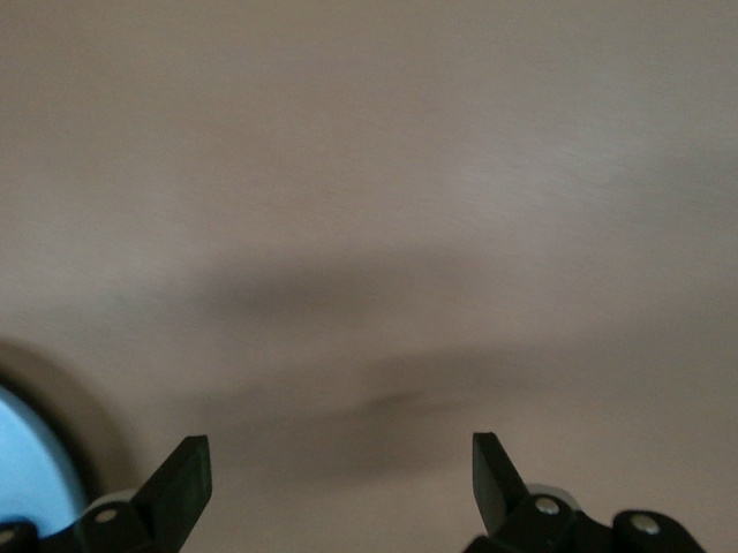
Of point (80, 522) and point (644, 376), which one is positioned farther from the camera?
point (644, 376)

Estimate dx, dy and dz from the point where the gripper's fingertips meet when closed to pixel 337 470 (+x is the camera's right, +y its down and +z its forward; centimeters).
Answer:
(-0.6, 3.5, 5.6)

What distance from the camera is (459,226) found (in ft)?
0.673

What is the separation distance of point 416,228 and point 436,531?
0.488 ft

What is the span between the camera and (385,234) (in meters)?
0.208

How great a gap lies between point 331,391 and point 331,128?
12.5cm

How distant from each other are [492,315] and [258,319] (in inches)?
4.39

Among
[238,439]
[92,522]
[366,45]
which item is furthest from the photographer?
[238,439]

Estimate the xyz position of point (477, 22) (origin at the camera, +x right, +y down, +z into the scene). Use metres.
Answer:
(0.047, -0.114, 0.197)

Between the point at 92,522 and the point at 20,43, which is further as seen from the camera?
the point at 20,43

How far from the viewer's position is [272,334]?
0.217m

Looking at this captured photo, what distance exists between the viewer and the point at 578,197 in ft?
0.653

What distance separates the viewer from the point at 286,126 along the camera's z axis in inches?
8.20

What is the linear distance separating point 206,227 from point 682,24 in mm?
230

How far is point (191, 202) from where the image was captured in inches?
8.46

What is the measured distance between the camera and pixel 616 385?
20.5 centimetres

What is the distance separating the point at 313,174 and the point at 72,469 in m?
0.184

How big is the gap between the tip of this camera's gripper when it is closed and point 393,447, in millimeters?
61

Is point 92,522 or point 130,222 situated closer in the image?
point 92,522

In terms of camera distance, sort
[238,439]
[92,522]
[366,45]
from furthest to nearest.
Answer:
[238,439]
[366,45]
[92,522]

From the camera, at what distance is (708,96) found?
0.626 ft

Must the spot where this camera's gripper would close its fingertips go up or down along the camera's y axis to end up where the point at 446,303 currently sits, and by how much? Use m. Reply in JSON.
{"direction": "up", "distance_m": 0.048}

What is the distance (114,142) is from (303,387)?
0.151 m

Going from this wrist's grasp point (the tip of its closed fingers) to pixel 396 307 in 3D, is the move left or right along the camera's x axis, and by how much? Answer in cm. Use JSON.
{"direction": "right", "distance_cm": 2.2}

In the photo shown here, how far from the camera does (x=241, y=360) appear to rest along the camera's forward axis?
0.720 feet

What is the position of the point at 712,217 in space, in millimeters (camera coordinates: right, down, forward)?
(150, -27, 195)

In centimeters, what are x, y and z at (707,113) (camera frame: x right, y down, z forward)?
(14.5, -7.2, 19.1)
